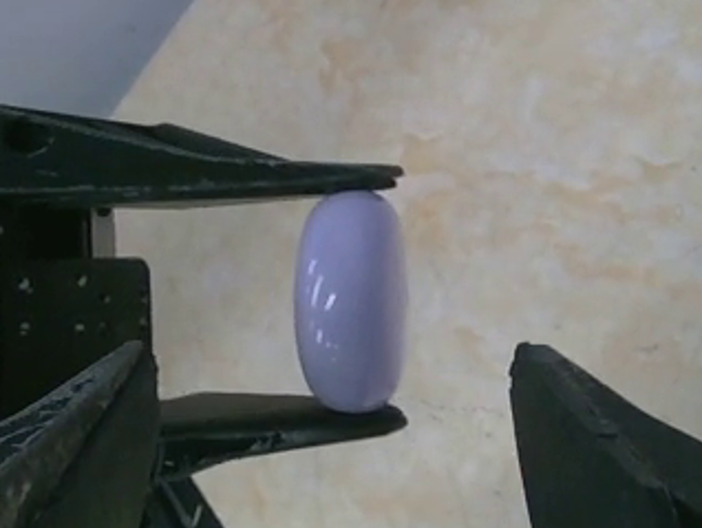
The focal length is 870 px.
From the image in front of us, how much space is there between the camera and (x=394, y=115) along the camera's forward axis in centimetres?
55.0

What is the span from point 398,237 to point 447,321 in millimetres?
290

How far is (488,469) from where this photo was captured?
1.392 ft

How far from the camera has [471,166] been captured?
0.498 metres

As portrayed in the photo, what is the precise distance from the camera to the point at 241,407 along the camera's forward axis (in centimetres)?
20.5

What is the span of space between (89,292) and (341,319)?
7.8 cm

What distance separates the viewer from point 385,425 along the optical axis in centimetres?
19.5

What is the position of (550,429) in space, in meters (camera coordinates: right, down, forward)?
(0.028, 0.023, 0.122)

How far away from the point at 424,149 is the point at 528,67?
0.078m

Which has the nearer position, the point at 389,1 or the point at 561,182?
the point at 561,182

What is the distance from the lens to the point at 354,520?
1.508 ft

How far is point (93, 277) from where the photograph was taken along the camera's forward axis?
0.729 feet

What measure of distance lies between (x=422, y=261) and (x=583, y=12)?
0.170 metres

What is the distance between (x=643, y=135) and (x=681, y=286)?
0.085m

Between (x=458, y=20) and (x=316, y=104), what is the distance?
114mm

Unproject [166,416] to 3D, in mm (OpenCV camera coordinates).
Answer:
(-41, 34, 196)

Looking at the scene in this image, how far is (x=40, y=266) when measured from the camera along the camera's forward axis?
0.208 m

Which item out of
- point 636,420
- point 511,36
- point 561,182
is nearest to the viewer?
point 636,420

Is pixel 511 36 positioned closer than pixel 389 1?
Yes

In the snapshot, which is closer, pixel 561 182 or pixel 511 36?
pixel 561 182

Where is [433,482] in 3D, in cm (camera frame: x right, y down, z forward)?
(4.2, 11.0, 44.0)

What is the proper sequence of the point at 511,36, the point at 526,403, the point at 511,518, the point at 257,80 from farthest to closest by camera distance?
1. the point at 257,80
2. the point at 511,36
3. the point at 511,518
4. the point at 526,403

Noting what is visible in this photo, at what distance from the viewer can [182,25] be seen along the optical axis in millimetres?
740
